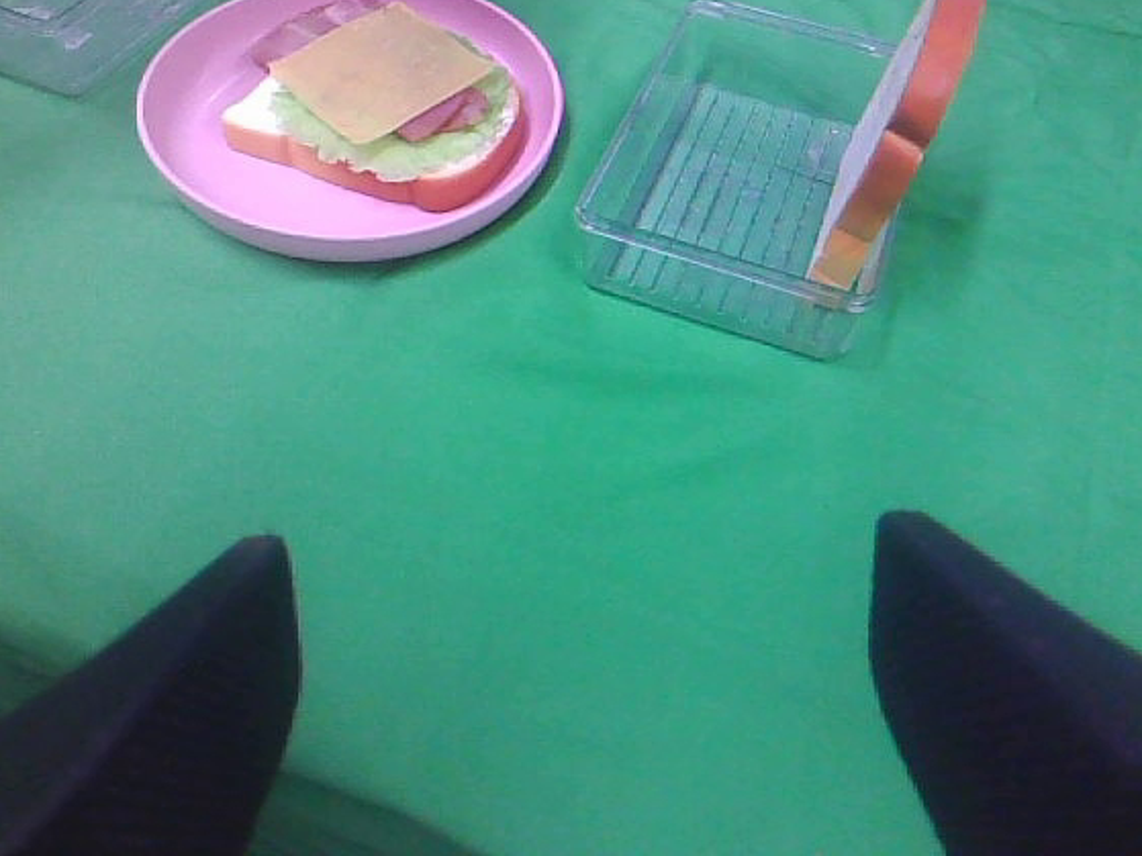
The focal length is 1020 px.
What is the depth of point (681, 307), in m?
0.456
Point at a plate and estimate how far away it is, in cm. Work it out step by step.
Pixel: (280, 211)
Edges: (137, 117), (560, 117)
Size in pixels = 560 − 137 = 423 px
Real size ≈ 20.2 cm
Distance from the camera = focal length × real size ÷ size in pixels = 1020 × 20.2 ÷ 423 = 48.7 cm
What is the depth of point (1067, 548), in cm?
39.6
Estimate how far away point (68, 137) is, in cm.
51.6
